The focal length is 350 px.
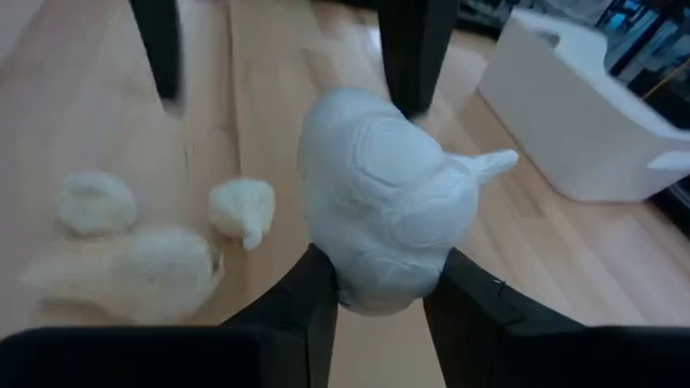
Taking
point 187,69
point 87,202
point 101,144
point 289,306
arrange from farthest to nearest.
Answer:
point 187,69 > point 101,144 > point 87,202 > point 289,306

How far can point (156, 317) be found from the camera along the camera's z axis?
0.13m

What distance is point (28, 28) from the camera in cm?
24.6

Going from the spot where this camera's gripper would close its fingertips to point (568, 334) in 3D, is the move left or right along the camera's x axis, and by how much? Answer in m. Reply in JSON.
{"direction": "right", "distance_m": 0.018}

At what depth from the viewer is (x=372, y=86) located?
0.33 m

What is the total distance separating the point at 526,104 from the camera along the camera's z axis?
0.33 m

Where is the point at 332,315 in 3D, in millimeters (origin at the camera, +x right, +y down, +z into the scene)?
(-4, 30, 88)

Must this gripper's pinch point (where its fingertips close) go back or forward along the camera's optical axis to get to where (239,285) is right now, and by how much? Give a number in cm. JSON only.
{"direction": "forward", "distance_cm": 5.8}

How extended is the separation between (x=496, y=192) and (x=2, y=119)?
1.058 feet

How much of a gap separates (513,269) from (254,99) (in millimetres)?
221

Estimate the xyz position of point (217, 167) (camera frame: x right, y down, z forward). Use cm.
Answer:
(-7.9, -1.7, 21.2)

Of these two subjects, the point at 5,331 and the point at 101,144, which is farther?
the point at 101,144

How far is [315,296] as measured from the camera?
0.07 meters

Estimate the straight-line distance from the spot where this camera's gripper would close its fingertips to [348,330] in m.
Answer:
0.07

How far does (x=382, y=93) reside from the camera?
0.33 meters

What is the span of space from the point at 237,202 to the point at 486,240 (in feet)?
0.54

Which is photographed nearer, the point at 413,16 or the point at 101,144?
the point at 413,16

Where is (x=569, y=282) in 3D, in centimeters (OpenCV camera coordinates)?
(14.9, 5.9, 23.4)

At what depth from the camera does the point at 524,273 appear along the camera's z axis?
0.23m

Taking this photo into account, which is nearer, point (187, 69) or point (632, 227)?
point (187, 69)

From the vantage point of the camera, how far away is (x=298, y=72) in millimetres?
312

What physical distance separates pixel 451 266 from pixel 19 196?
199 millimetres

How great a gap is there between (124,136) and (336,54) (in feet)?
0.73

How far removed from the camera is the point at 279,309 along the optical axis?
6.4cm

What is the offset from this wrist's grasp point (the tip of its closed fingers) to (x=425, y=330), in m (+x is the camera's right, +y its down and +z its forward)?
(0.029, 0.051, 0.070)

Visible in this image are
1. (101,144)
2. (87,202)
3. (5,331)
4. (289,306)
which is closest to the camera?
(289,306)

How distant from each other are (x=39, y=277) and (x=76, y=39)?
20.0 cm
